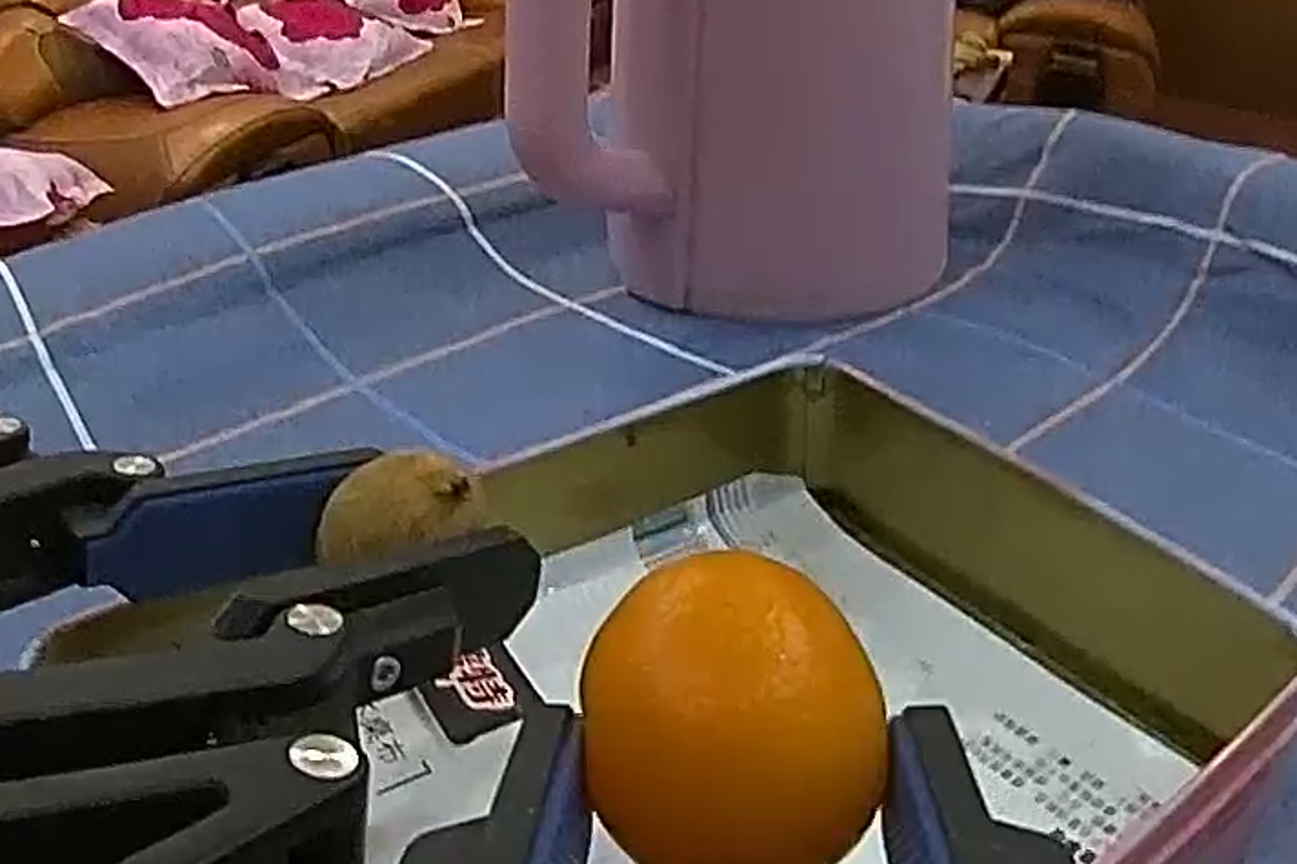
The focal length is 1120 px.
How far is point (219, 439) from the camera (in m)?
0.328
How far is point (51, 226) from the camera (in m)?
1.278
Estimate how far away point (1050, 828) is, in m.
0.204
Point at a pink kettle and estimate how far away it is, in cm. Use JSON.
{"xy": [770, 177], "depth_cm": 38.6}
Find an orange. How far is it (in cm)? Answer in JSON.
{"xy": [730, 693], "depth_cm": 10.9}
